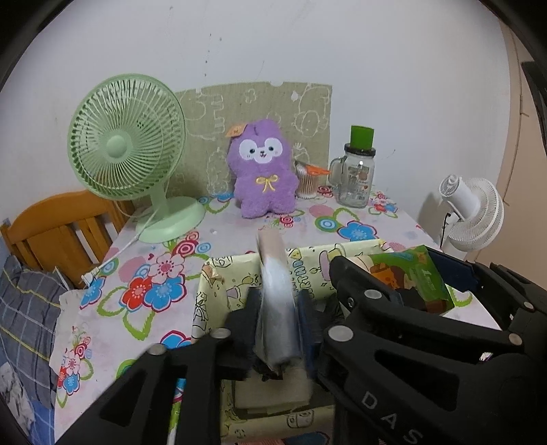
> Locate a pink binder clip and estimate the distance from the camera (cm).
No pink binder clip in view
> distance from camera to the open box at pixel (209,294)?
~17 centimeters
